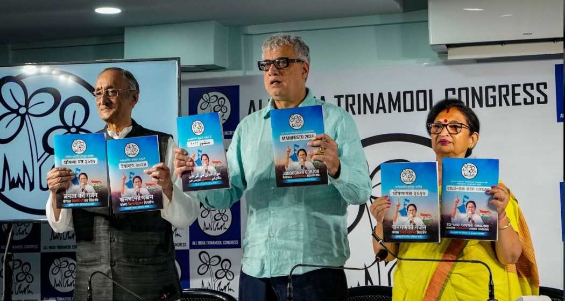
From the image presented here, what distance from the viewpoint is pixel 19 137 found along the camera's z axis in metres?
3.90

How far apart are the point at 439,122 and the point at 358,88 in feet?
6.99

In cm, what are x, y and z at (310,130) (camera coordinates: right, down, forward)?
(10, -7, 229)

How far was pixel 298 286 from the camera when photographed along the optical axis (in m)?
2.34

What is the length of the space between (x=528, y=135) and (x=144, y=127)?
233 centimetres

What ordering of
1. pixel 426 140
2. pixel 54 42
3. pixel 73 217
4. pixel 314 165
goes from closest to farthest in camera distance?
1. pixel 314 165
2. pixel 73 217
3. pixel 426 140
4. pixel 54 42

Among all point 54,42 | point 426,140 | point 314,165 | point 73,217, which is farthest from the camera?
point 54,42

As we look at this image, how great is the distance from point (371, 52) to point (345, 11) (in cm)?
35

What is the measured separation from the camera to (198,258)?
4719mm

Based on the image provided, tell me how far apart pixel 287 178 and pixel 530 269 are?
0.88 meters

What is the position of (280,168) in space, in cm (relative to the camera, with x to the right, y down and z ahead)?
(-1, 6, 233)

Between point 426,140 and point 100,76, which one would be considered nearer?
point 100,76

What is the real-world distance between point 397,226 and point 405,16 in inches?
99.7

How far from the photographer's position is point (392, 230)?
2273 millimetres

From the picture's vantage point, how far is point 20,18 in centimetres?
450

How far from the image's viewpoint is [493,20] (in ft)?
13.1

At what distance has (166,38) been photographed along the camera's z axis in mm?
4656

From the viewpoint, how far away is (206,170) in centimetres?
243

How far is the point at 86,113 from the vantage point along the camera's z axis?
12.5 ft

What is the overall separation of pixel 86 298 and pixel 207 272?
2.12 m

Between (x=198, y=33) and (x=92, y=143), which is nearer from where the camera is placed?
(x=92, y=143)

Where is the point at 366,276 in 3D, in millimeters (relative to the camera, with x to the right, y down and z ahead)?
(551, 823, 4391)

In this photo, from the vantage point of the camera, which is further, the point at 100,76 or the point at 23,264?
the point at 23,264
